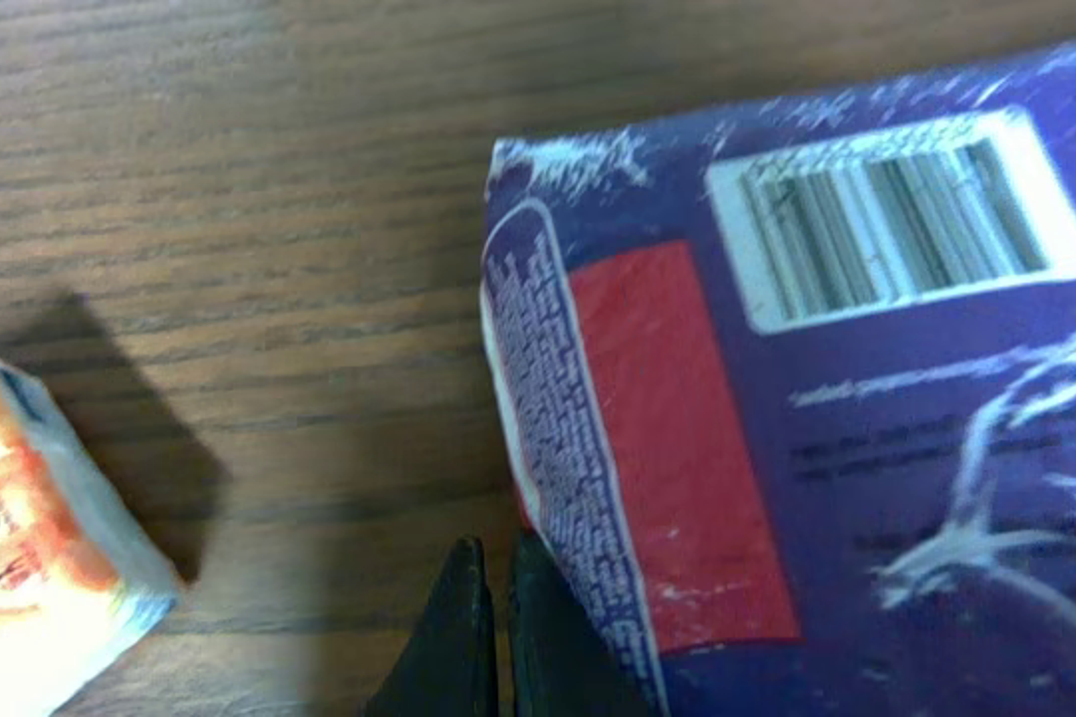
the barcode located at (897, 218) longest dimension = 3.7 centimeters
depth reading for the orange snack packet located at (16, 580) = 8.3 centimeters
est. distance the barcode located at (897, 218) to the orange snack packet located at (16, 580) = 11.4 centimeters
